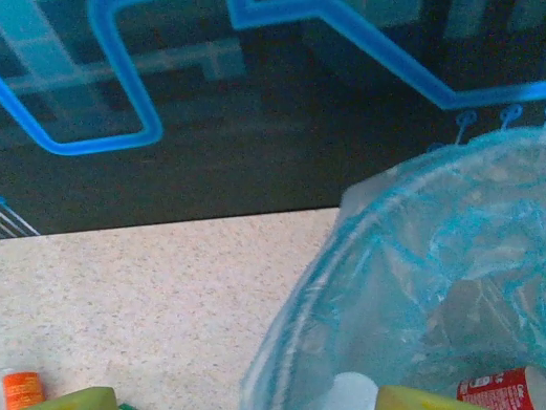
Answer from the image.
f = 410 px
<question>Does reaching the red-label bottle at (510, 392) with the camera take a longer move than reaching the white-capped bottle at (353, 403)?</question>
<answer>yes</answer>
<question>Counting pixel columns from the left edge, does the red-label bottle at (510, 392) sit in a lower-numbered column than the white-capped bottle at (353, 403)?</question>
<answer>no</answer>
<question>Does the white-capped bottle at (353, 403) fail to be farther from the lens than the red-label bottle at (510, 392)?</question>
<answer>yes</answer>
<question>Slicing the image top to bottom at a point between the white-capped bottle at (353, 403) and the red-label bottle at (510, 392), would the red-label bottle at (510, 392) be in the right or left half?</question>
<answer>right</answer>
